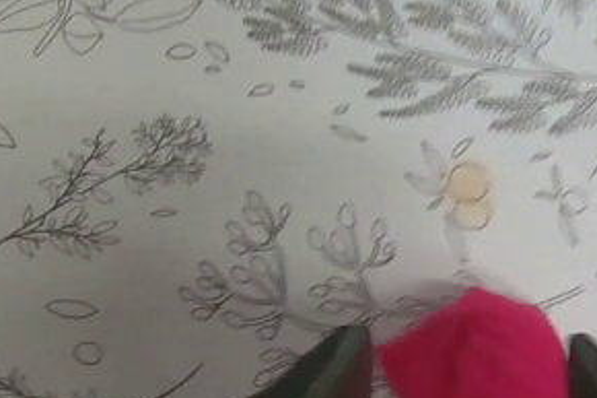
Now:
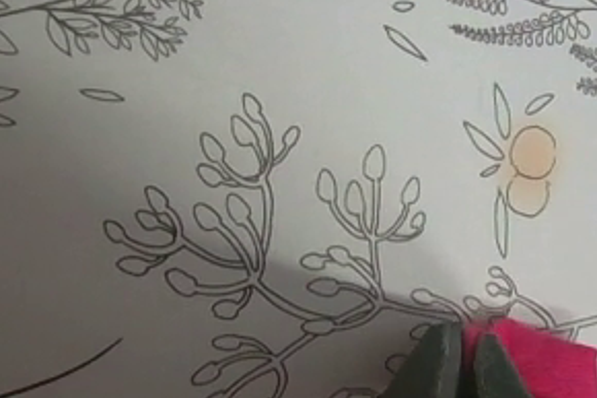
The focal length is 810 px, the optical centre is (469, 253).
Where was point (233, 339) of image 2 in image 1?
[275, 352]
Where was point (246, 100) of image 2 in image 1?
[250, 195]
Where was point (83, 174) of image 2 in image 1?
[161, 262]
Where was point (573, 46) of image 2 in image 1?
[478, 100]
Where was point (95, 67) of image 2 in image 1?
[157, 197]
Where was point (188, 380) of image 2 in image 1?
[251, 384]
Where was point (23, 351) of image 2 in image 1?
[146, 377]
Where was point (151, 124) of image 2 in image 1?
[195, 224]
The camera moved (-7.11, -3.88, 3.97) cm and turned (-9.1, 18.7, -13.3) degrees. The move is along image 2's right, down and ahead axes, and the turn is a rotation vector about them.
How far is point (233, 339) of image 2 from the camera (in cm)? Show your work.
Match in image 1: (275, 352)
Lens distortion: small
Corrected for the turn = (275, 352) rotated by (9.1, -18.7, 13.3) degrees = (-43, 140)
Disparity in x = -43 - 233 = -276 px
Pixels from centre = -43 - 469 = -512 px
Depth = (focal length · move right - pixels from centre · move ahead) / disparity = (810 · (-7.11) - (-512) · 3.97) / (-276) = (-5759.1 - (-2032.64)) / (-276) = -3726.46 / (-276) = 13.5 cm
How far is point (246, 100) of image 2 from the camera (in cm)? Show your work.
Match in image 1: (250, 195)
Lens distortion: small
Corrected for the turn = (250, 195) rotated by (9.1, -18.7, 13.3) degrees = (-44, -51)
Disparity in x = -44 - 246 = -290 px
Pixels from centre = -44 - 469 = -513 px
Depth = (focal length · move right - pixels from centre · move ahead) / disparity = (810 · (-7.11) - (-513) · 3.97) / (-290) = (-5759.1 - (-2036.61)) / (-290) = -3722.49 / (-290) = 12.8 cm
